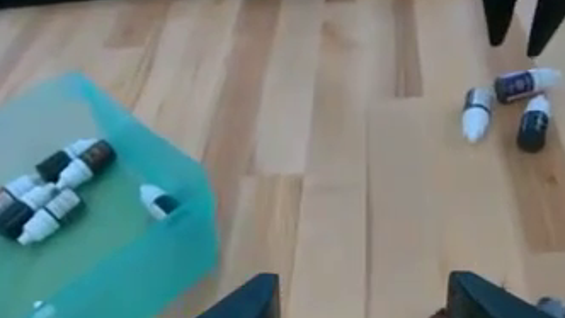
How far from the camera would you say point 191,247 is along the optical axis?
0.32 metres

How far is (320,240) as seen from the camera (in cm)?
34.4

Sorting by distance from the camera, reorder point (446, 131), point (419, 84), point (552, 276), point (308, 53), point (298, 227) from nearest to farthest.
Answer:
point (552, 276), point (298, 227), point (446, 131), point (419, 84), point (308, 53)

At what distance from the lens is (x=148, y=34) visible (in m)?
0.58

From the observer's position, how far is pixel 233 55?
521 millimetres

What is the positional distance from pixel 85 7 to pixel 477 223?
0.51 m

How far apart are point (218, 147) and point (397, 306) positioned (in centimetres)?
19.4

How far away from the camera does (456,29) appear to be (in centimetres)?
49.1

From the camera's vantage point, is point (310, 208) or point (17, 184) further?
point (17, 184)

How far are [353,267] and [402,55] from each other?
0.22 metres

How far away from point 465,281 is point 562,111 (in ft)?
1.13

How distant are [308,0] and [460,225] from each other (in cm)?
32.4

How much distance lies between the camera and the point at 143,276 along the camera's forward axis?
30.1 centimetres

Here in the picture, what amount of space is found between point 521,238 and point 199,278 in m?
0.20

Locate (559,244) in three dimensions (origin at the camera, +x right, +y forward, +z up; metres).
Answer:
(0.163, 0.311, -0.050)

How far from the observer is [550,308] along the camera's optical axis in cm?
26.4

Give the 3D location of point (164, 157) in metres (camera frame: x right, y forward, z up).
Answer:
(-0.073, 0.348, 0.001)

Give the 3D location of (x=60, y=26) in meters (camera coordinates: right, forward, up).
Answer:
(-0.238, 0.622, 0.142)

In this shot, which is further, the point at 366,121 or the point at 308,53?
the point at 308,53

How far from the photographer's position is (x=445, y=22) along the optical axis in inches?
19.83

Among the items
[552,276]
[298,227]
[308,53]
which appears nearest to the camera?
[552,276]

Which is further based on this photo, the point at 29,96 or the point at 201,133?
the point at 201,133

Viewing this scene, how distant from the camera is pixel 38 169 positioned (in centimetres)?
41.7
